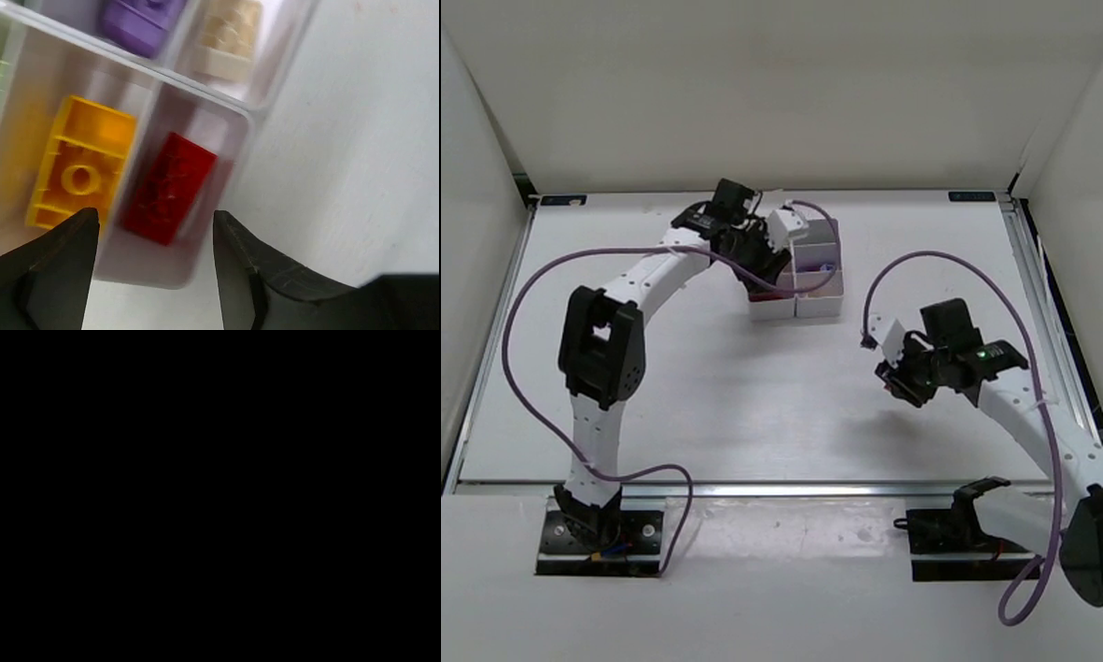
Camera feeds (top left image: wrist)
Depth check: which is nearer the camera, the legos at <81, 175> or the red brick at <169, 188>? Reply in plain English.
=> Pretty sure it's the legos.
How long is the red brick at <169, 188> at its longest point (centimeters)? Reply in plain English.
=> 6.4 centimeters or so.
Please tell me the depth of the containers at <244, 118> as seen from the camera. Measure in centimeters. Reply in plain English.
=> Close to 16.8 centimeters.
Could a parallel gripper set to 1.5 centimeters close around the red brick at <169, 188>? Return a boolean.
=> False
